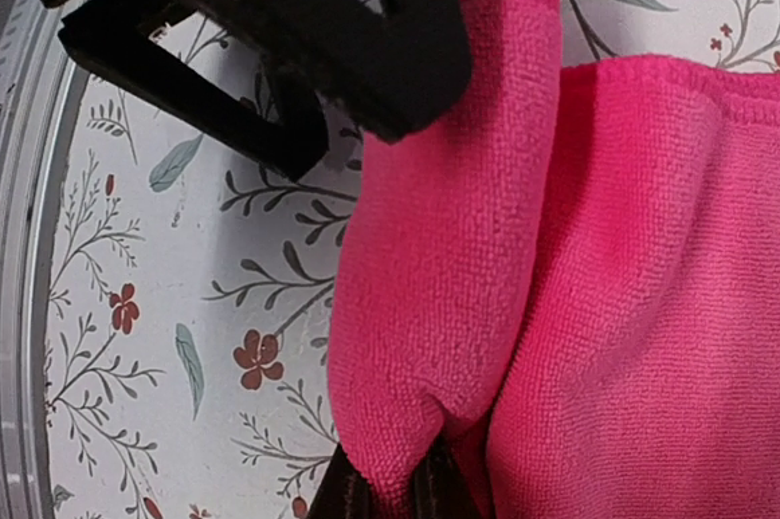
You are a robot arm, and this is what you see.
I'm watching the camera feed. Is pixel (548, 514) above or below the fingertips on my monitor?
Below
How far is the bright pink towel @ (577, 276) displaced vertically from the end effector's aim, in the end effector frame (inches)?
1.6 inches up
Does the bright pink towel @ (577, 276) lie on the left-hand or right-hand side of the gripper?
Right
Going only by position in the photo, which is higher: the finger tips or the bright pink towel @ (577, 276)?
The bright pink towel @ (577, 276)
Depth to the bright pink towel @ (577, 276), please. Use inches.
3.2 inches
